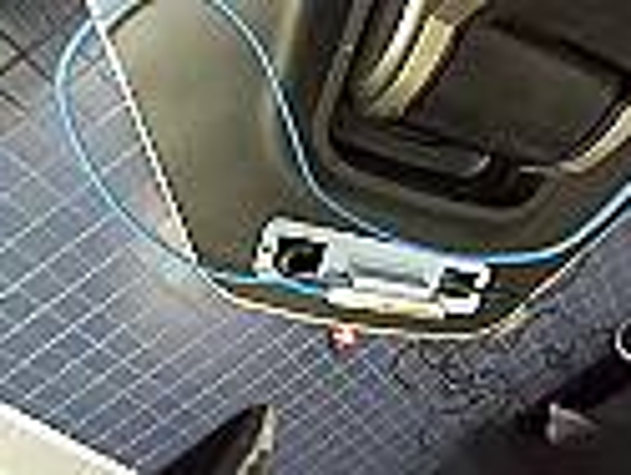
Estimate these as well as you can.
- the spot at pixel (411,346) depth (from camera) (cm): 91.7
- straight-line distance the spot at pixel (411,346) to the spot at pixel (497,275) (cm): 52.0
- range to the spot at pixel (532,341) (cm): 101.1
- the spot at pixel (497,275) z-depth (cm): 43.2
- direct distance the spot at pixel (583,88)–the spot at pixel (280,391) (cm): 76.3
- the spot at pixel (113,361) observed depth (cm): 75.6
- measured distance the spot at pixel (2,315) to the spot at pixel (113,361) (cm): 17.4
